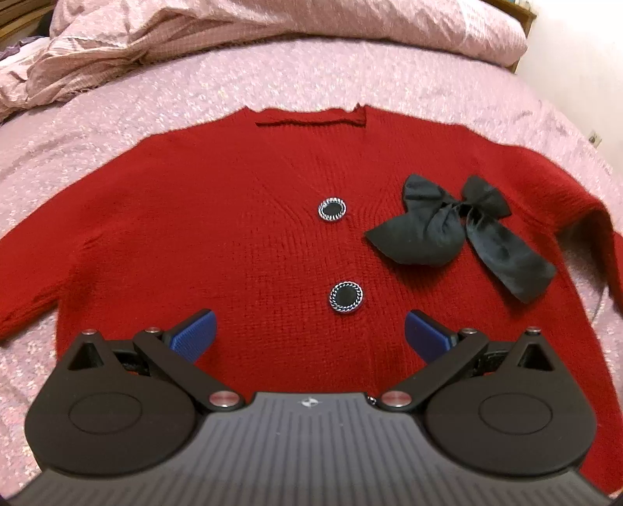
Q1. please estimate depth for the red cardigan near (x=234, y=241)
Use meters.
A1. 0.201 m

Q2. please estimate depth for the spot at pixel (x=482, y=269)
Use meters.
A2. 0.197 m

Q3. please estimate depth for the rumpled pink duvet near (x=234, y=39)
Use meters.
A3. 0.479 m

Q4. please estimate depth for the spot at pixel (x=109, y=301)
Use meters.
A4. 0.164 m

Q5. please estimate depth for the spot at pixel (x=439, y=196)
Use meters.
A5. 0.232 m

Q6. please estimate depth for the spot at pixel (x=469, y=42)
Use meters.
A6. 0.542 m

